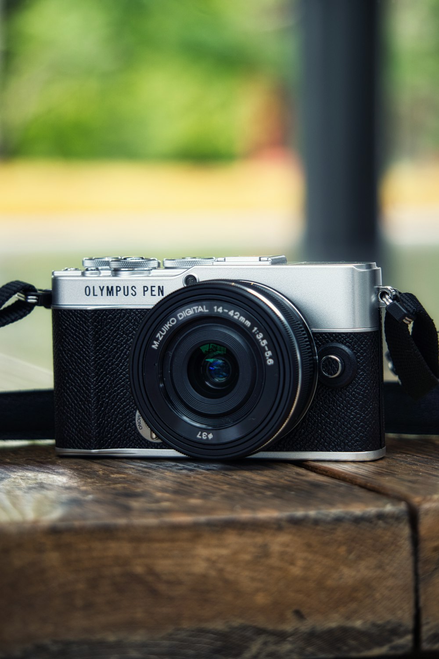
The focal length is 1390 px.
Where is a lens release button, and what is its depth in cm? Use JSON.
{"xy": [336, 365], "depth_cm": 47.8}
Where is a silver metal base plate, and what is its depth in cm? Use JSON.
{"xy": [258, 454], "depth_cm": 47.5}
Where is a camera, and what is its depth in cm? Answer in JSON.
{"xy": [218, 358], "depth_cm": 48.0}
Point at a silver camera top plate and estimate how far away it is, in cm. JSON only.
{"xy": [291, 279], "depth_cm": 47.8}
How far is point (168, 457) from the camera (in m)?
0.48
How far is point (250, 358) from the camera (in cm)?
46.6
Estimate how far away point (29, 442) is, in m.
0.52
